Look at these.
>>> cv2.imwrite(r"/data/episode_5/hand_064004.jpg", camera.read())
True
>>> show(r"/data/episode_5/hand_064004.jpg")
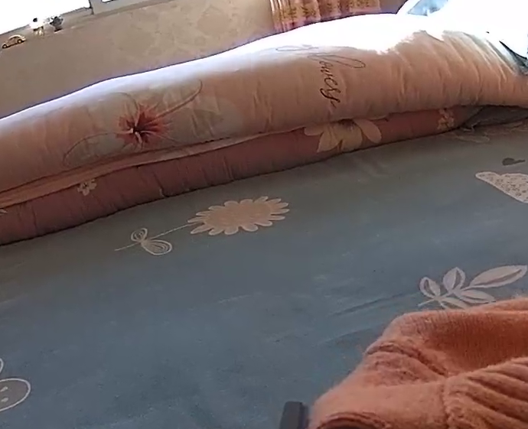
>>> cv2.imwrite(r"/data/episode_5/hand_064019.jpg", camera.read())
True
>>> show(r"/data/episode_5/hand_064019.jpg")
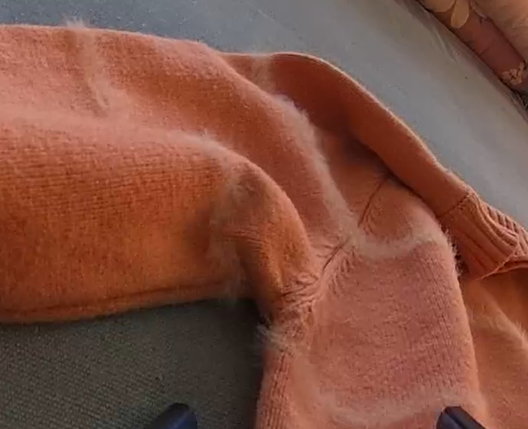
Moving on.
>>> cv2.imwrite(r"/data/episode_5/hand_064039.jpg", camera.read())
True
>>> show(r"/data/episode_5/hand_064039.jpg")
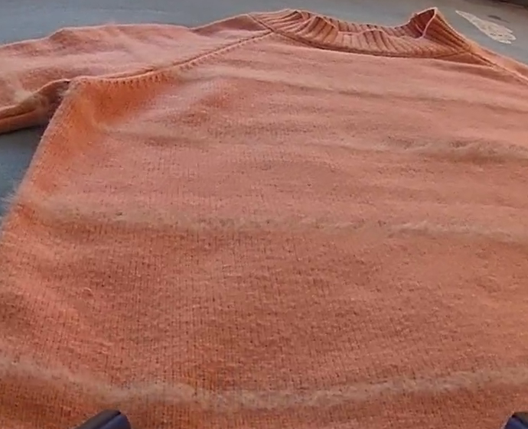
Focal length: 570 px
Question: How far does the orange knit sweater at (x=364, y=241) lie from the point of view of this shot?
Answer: 0.238 m.

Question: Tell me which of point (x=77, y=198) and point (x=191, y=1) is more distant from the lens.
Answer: Point (x=191, y=1).

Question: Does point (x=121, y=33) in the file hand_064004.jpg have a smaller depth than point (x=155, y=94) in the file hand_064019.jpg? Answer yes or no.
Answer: No.

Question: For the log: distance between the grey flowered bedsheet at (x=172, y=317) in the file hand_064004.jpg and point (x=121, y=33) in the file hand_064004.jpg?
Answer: 2.078 m.

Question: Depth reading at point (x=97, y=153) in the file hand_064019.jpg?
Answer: 0.142 m.

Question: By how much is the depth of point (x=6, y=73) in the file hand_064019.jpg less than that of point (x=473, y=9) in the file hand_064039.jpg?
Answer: 0.611 m.

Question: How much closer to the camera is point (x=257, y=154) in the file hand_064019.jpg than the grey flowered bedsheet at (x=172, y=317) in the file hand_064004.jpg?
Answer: 0.359 m.

